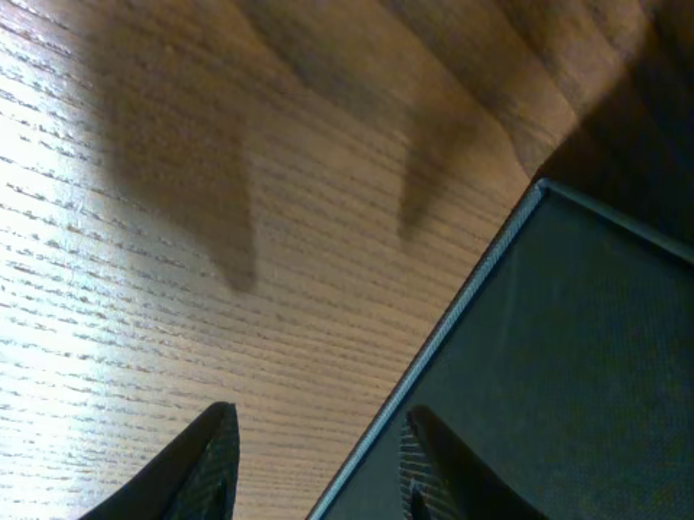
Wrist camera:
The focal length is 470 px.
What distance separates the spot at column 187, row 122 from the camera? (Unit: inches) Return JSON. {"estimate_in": 3}
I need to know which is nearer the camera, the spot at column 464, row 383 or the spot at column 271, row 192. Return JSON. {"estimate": "spot at column 271, row 192"}
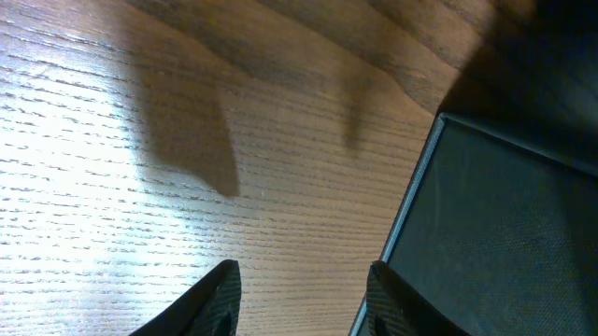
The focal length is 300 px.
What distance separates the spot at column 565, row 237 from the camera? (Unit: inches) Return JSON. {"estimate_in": 3}
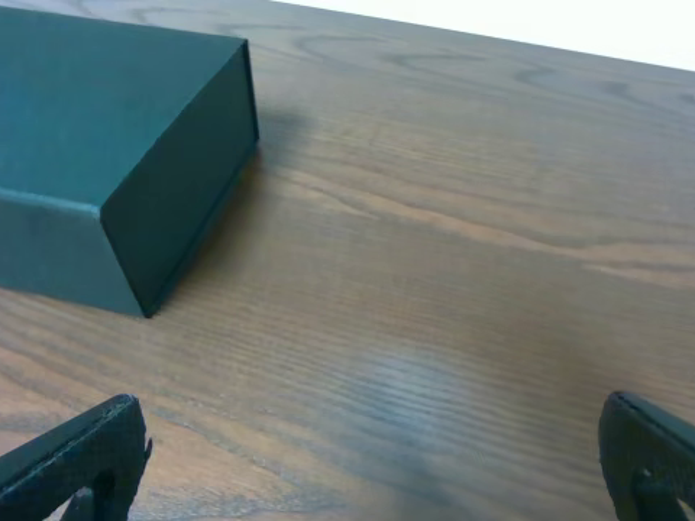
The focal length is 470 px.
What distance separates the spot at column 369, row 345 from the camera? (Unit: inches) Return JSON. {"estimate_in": 10}
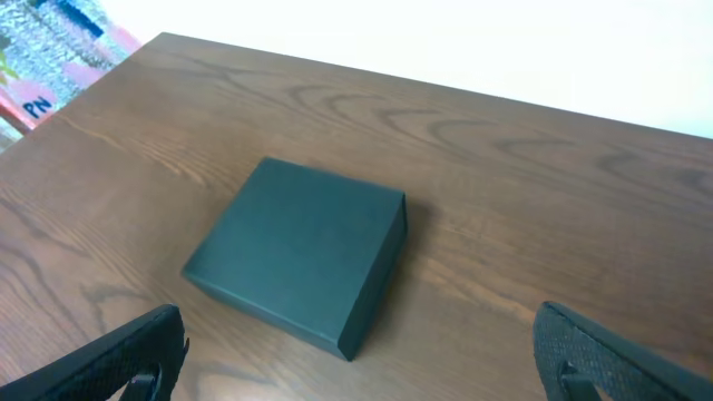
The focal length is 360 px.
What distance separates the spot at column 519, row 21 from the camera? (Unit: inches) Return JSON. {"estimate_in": 19}
